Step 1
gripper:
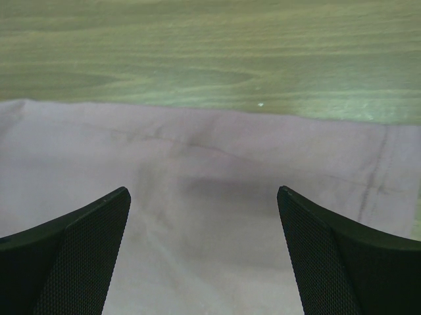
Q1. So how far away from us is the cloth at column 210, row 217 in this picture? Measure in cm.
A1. 19.9 cm

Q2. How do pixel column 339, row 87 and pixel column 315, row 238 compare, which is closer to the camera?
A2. Pixel column 315, row 238

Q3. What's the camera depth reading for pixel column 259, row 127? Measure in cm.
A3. 18.3 cm

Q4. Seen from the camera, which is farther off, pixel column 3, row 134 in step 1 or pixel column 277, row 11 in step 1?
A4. Pixel column 3, row 134 in step 1

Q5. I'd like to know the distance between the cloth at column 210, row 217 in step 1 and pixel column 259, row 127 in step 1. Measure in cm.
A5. 7.7 cm

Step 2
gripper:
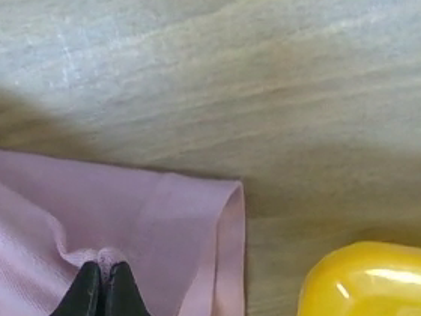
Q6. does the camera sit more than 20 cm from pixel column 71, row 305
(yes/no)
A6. No

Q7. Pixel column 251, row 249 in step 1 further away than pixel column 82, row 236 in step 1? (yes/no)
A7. Yes

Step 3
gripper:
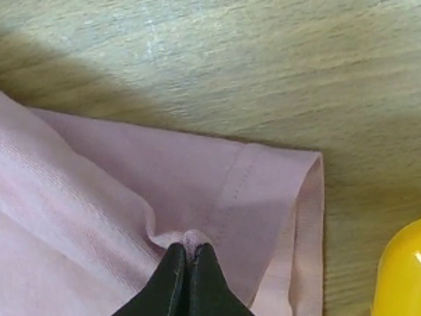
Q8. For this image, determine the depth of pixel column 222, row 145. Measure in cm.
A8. 20.6 cm

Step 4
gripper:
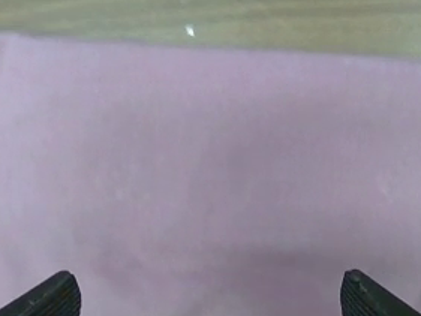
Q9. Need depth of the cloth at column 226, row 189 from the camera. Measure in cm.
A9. 21.3 cm

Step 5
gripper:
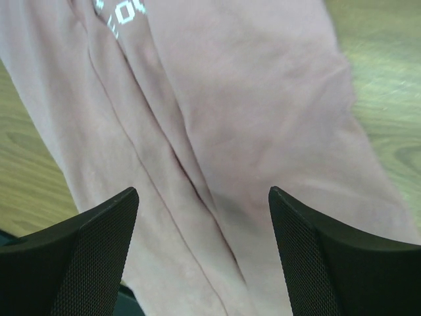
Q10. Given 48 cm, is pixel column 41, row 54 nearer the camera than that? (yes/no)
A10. Yes

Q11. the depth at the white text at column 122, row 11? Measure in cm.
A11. 18.3 cm

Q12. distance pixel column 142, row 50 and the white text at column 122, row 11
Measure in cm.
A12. 3.2 cm

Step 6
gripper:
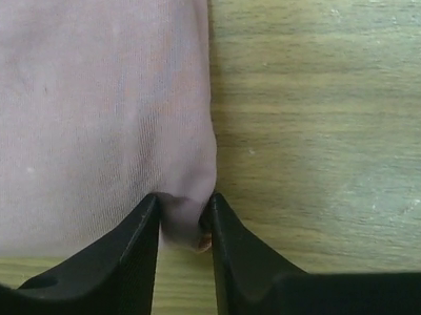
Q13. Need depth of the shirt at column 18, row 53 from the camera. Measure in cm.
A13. 14.4 cm

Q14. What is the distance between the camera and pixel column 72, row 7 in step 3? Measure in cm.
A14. 21.1 cm

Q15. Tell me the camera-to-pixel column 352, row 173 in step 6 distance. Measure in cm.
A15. 14.4 cm

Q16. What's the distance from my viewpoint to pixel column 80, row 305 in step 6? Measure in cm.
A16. 5.6 cm

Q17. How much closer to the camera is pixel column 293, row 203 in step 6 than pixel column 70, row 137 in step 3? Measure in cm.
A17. 7.3 cm

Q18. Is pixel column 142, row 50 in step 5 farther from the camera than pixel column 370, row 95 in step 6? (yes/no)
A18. Yes

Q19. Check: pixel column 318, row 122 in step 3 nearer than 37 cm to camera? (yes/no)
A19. Yes

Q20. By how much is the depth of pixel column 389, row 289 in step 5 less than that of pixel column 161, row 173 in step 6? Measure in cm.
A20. 9.2 cm

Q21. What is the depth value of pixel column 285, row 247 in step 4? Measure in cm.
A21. 20.8 cm

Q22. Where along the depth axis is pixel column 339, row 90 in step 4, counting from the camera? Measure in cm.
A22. 20.0 cm

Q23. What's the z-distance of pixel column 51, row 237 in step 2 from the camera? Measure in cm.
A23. 20.8 cm

